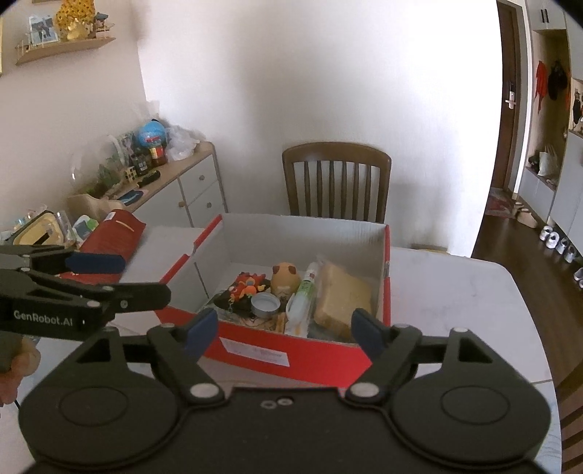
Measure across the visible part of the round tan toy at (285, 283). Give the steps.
Actual span ~ 5.1 cm
Edges: (283, 299), (288, 262)
Span in the image = sqrt((288 - 283)**2 + (299 - 262)**2) = 37 px
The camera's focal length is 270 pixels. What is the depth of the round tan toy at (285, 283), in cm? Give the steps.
Distance = focal length * actual span / span in the image = 270 * 5.1 / 37 = 37.2 cm
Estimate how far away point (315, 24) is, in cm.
75.5
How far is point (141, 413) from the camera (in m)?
0.04
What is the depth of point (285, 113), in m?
1.02
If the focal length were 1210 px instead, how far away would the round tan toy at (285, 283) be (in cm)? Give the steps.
Distance = focal length * actual span / span in the image = 1210 * 5.1 / 37 = 166.8 cm
